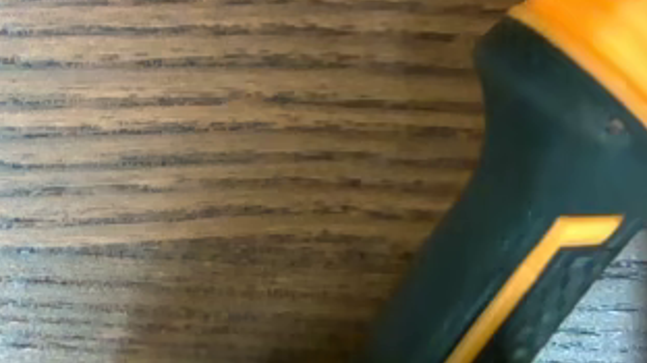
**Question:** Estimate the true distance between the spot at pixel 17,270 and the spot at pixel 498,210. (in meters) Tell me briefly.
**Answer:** ~0.06 meters

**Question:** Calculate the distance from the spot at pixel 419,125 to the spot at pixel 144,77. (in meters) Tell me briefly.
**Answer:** Looks like 0.03 meters.

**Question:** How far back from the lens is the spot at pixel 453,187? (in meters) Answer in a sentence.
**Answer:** That's 0.08 meters.

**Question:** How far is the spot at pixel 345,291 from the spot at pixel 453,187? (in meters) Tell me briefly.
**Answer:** About 0.02 meters, straight-line.

